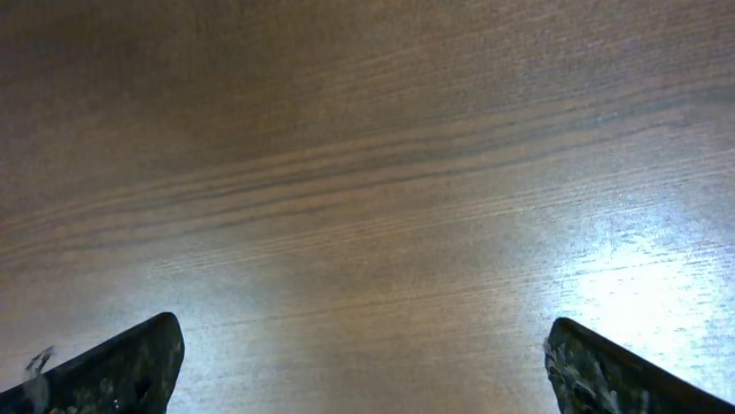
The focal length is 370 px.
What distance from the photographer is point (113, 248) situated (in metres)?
0.253

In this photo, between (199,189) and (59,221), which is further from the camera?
(59,221)

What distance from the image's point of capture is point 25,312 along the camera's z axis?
0.918ft

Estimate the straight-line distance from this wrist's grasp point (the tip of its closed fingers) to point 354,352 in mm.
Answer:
168

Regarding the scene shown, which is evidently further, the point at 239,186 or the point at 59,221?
the point at 59,221

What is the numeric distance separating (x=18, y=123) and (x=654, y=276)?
1.299 feet

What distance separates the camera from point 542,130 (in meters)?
0.195

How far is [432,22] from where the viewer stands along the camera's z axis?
0.188 meters

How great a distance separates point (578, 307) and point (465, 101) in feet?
0.455

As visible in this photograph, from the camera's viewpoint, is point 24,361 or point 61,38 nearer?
point 61,38

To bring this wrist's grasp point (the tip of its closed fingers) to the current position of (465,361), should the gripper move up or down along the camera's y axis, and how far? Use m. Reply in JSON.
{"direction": "down", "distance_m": 0.066}

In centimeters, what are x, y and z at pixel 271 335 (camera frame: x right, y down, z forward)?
(-6.4, 8.9, 25.5)

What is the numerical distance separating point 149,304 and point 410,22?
9.84 inches

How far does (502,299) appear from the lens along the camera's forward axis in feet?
0.738

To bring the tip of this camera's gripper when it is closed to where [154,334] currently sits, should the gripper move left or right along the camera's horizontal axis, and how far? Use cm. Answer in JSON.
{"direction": "left", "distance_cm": 4.7}

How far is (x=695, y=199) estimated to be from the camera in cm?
19.4

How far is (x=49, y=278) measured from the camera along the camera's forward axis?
0.268m

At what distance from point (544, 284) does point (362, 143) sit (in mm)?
135

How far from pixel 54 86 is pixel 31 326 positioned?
0.612ft

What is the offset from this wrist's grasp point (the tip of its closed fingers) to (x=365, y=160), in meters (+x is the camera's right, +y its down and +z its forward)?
(0.001, -0.060, 0.117)

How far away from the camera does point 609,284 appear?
0.699 ft

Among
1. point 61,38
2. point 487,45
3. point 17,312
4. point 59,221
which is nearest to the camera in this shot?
point 487,45

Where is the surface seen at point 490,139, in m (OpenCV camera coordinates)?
(0.068, -0.035, 0.200)

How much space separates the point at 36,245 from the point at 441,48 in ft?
0.988

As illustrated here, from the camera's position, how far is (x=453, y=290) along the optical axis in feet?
0.746

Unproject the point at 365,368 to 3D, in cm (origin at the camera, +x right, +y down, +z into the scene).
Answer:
(0.1, 11.1, 25.2)

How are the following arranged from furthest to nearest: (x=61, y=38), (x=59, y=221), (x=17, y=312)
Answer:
1. (x=17, y=312)
2. (x=59, y=221)
3. (x=61, y=38)
